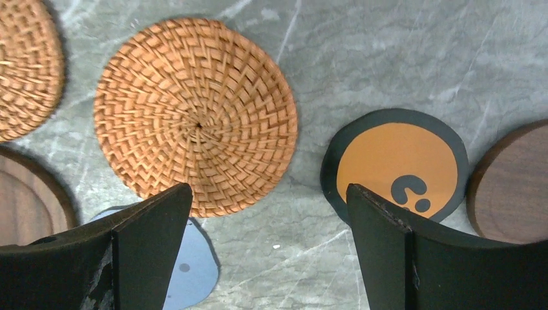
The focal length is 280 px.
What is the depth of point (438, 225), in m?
0.086
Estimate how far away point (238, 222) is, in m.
0.175
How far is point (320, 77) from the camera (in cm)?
15.0
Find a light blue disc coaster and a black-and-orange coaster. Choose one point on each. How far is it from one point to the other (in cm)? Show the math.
Light blue disc coaster: pixel (194, 276), depth: about 18.5 cm
Black-and-orange coaster: pixel (396, 153), depth: about 16.2 cm
Gap in the image plane: about 14.9 cm
Depth gap = 18.5 - 16.2 = 2.3 cm
Total distance = sqrt(gap in the image plane^2 + depth gap^2) = sqrt(14.9^2 + 2.3^2) = 15.1 cm
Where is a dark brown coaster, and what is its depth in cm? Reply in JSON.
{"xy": [506, 205], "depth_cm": 17.1}
